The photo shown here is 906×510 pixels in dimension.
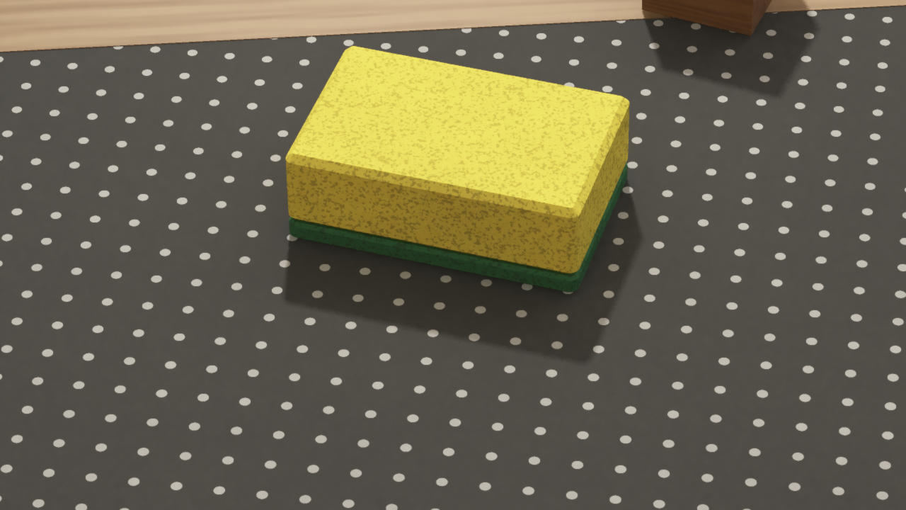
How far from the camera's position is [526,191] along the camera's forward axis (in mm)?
987

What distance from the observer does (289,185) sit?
100.6cm

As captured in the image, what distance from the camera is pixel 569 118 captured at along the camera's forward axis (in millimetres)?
1011

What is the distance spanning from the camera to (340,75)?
102.7cm

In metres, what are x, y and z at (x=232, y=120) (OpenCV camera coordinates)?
(-0.065, -0.040, 1.060)

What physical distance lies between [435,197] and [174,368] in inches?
3.39

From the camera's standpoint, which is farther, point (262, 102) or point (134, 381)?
point (262, 102)

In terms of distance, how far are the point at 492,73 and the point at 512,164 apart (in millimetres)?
42

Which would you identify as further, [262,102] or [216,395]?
[262,102]

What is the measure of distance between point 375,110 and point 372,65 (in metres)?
0.021

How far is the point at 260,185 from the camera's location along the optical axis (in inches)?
40.83

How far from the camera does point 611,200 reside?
102.2 centimetres

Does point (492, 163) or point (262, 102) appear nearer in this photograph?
point (492, 163)

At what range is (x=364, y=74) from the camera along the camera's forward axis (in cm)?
102.8

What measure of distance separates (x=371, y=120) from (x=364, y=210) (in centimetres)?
2.7

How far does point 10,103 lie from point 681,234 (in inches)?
8.10

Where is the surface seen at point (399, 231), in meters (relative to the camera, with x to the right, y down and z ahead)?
(-0.015, -0.007, 1.004)

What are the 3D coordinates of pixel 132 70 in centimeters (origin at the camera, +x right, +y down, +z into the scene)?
(-9.6, -5.5, 107.9)

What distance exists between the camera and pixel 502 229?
99.2cm

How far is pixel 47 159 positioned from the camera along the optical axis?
41.22 inches

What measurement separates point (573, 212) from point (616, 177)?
0.044 m
